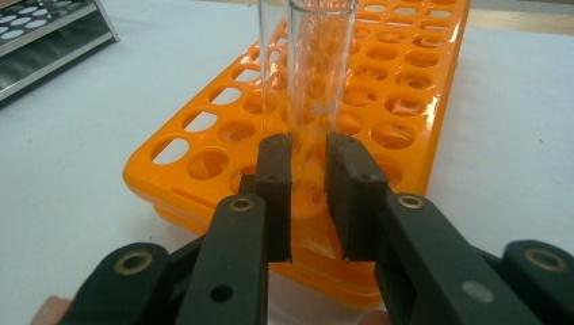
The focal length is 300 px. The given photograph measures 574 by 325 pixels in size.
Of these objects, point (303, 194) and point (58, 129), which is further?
point (58, 129)

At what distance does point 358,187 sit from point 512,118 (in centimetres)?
18.5

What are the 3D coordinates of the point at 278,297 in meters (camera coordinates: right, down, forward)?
(-0.004, 0.061, 0.133)

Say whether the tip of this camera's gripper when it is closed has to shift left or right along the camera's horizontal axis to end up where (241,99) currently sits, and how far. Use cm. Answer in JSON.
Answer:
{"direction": "left", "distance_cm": 3.3}

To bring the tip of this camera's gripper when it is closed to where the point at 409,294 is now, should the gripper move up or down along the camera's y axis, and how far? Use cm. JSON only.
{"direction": "down", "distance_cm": 2.3}

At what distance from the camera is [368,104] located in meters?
0.143

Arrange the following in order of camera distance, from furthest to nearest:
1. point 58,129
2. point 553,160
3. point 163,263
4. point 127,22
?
1. point 127,22
2. point 58,129
3. point 553,160
4. point 163,263

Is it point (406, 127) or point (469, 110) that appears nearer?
point (406, 127)

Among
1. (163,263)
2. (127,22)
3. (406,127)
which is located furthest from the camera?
(127,22)

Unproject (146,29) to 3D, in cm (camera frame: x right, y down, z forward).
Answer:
(-17.2, -16.4, 36.1)

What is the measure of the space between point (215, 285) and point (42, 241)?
0.172m

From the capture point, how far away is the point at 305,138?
0.272ft

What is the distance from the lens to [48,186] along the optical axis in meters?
0.194

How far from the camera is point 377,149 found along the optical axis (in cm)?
12.2

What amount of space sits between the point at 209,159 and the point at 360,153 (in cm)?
7.1

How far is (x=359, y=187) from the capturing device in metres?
0.075

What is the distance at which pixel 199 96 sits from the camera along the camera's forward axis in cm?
16.1

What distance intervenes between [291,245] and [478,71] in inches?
9.33

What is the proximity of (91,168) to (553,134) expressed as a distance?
303 millimetres

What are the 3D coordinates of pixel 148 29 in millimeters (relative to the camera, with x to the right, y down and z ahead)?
(-171, -164, 361)

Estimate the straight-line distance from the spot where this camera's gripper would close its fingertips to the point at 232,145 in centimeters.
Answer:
4.1

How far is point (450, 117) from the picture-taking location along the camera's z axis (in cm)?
20.4

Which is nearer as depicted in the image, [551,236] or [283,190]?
[283,190]

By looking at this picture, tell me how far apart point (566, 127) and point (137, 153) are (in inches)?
9.98

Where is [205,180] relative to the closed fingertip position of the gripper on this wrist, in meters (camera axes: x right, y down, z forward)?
(-0.042, 0.001, 0.008)

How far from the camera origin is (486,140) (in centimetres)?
18.6

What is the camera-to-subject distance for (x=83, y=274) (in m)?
0.149
